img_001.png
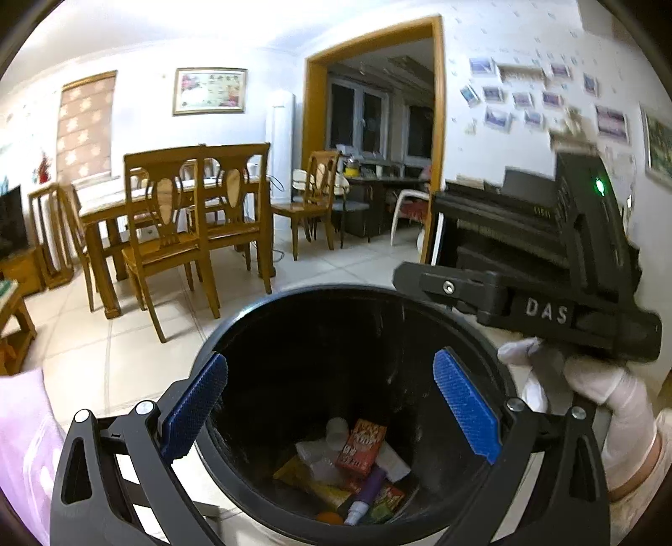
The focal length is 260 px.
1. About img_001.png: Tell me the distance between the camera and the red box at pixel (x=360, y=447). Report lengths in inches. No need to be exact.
13 in
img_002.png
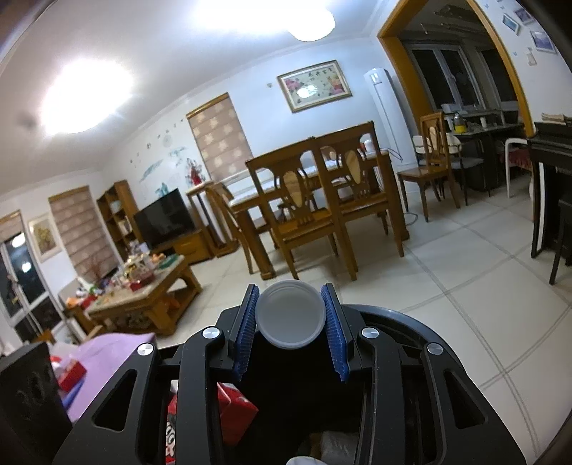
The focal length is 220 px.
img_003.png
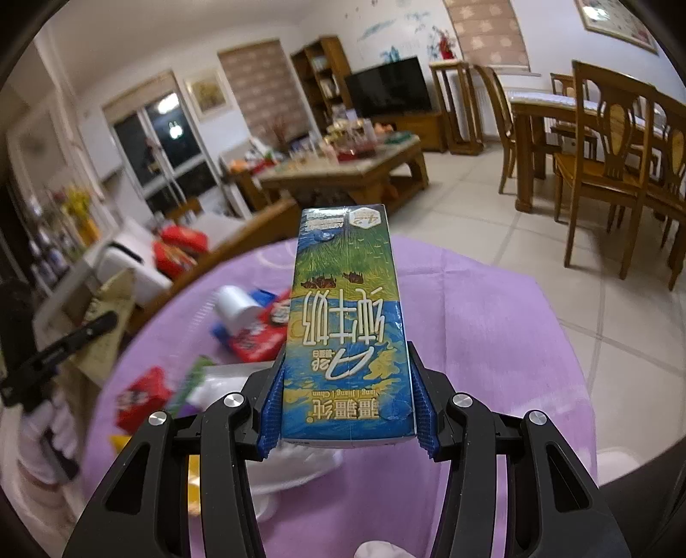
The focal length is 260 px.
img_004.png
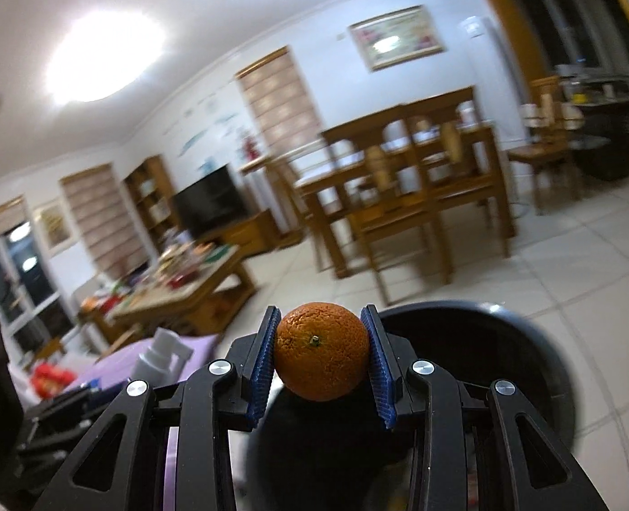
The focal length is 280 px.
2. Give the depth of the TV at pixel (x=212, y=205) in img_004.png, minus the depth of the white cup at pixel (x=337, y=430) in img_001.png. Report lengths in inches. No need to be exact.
131 in
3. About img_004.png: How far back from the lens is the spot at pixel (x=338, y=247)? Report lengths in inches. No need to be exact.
83 in
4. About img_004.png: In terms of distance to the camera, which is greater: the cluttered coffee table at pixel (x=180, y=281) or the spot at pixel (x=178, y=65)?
The spot at pixel (x=178, y=65)
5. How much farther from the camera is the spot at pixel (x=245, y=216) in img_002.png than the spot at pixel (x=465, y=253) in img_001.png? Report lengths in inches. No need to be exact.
24 in
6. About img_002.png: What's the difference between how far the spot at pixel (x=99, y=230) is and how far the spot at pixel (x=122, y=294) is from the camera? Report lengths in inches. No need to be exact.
64 in
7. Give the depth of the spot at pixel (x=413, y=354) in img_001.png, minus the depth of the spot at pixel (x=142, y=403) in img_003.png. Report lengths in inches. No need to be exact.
4 in
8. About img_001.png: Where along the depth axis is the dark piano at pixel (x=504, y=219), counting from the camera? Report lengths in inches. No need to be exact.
44 in
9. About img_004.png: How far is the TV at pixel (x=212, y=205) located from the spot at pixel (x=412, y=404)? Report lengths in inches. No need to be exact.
156 in
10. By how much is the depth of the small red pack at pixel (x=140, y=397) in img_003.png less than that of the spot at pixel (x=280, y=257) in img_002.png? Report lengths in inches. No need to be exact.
87 in
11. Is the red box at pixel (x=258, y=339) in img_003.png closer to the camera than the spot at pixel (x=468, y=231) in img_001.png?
Yes
